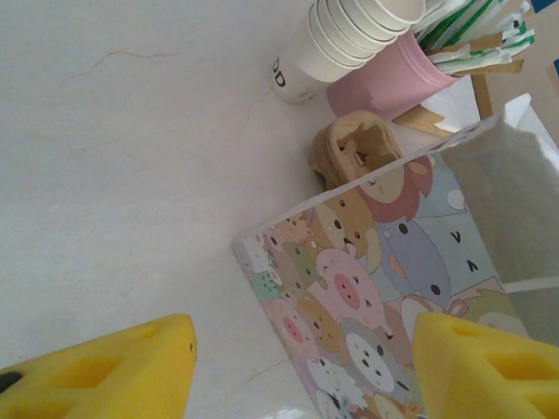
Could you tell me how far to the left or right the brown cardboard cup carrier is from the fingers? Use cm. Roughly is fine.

The left-right offset of the brown cardboard cup carrier with respect to the end effector is 7 centimetres to the right.

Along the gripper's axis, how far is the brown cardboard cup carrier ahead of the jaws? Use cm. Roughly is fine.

Only counting the approach direction, the brown cardboard cup carrier is forward of the fingertip plane by 38 centimetres.

